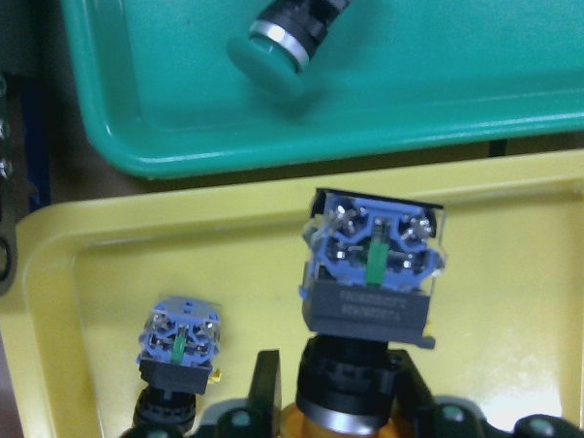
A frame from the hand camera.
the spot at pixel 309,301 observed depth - 13 cm
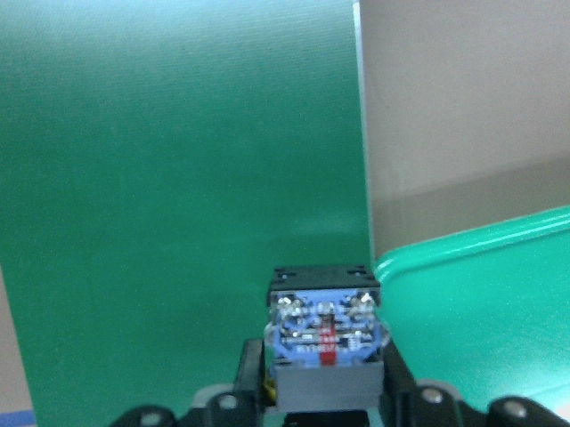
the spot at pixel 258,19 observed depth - 17 cm
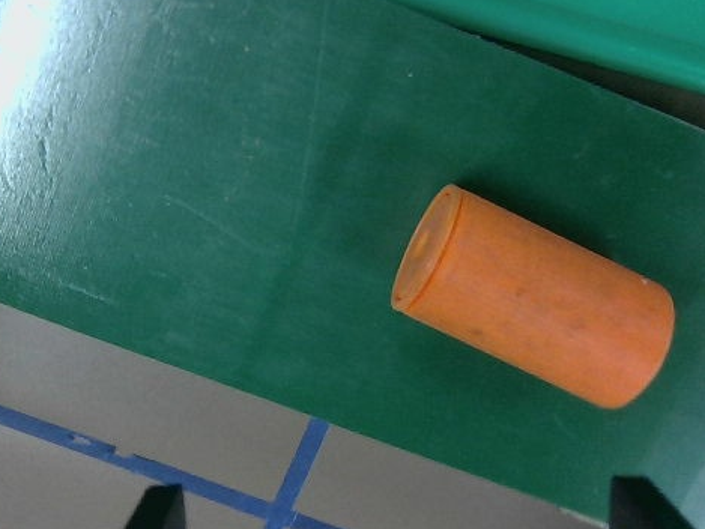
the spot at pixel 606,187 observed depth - 25 cm
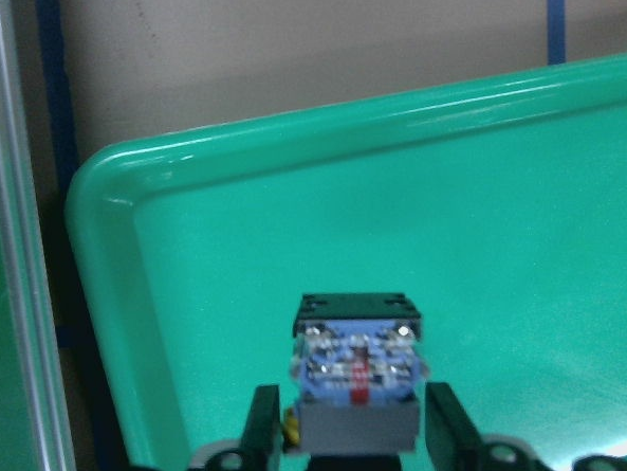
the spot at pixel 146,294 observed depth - 22 cm
